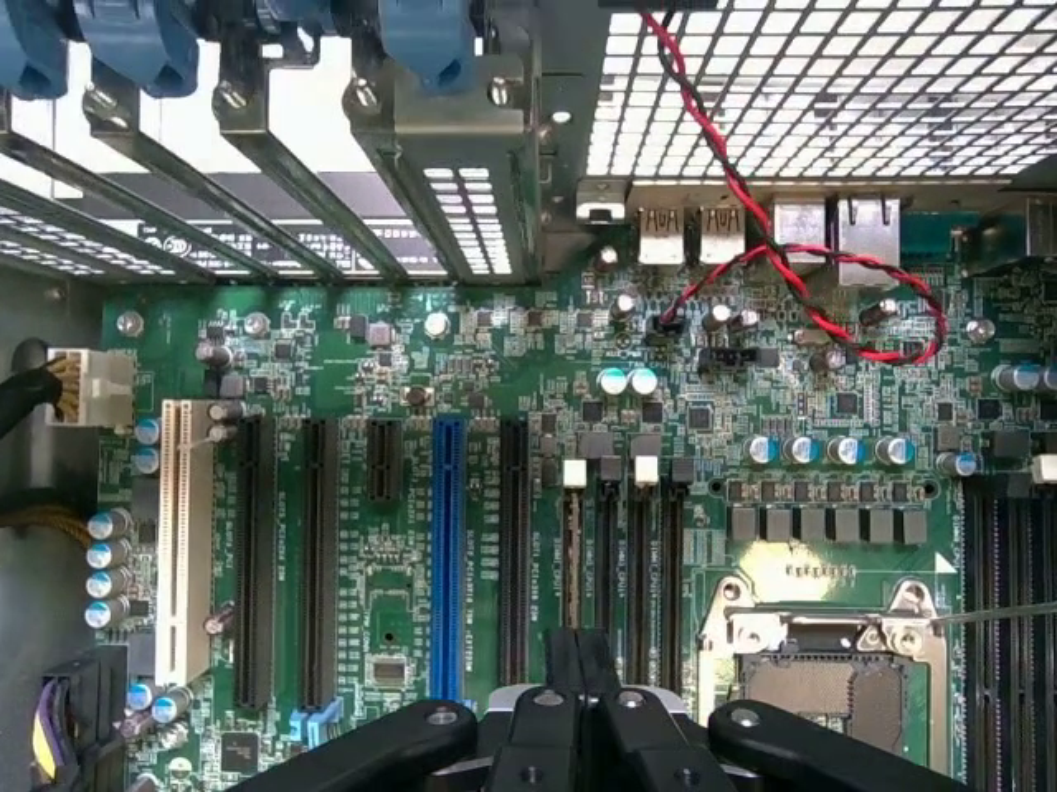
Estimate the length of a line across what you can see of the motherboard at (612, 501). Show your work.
Actual size ≈ 27.4 cm
Endpoints: (112, 510), (1016, 495)
Size in pixels = √((1016 - 112)² + (510 - 495)²) = 904 px
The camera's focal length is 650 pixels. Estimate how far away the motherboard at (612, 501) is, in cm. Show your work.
Depth = focal length · actual size / size in pixels = 650 · 27.4 / 904 = 19.7 cm
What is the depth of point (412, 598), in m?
0.207
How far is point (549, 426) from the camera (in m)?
0.207
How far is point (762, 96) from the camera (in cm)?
12.7
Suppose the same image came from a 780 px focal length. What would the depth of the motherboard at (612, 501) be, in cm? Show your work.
Depth = focal length · actual size / size in pixels = 780 · 27.4 / 904 = 23.6 cm
